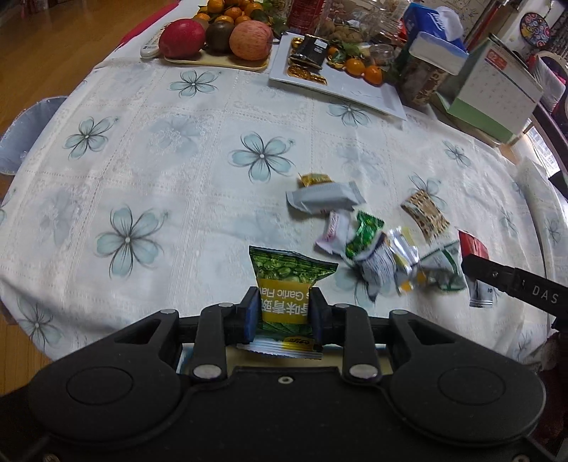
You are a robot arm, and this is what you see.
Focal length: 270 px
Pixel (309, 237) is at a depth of 28.7 cm.
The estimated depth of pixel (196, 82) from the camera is 35.7 cm.
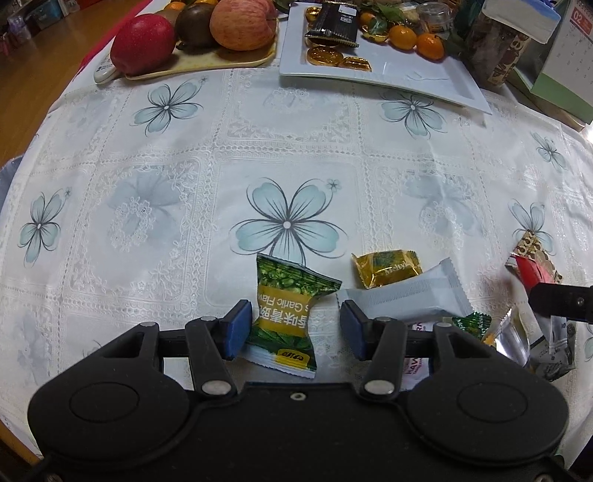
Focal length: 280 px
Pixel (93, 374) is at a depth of 5.3 cm.
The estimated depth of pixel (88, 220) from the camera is 19.0 cm.
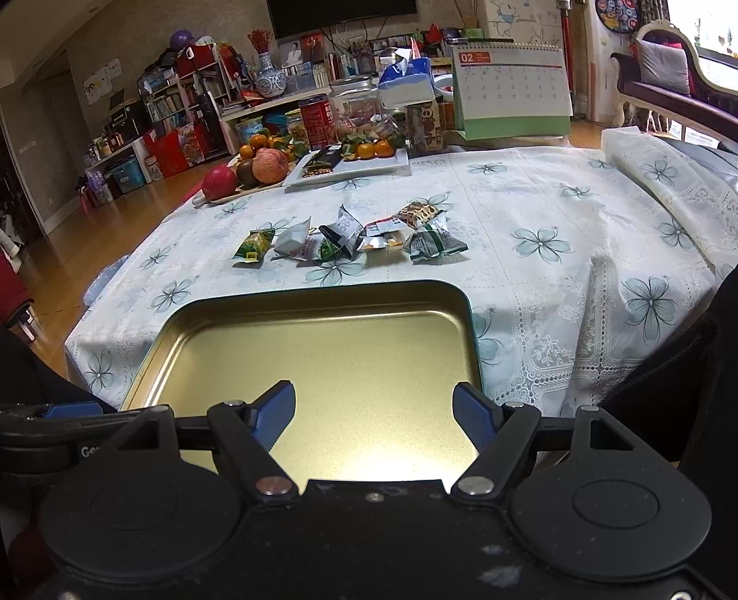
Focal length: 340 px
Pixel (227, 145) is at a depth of 244.3 cm.
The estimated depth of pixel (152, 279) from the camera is 49.0 cm.
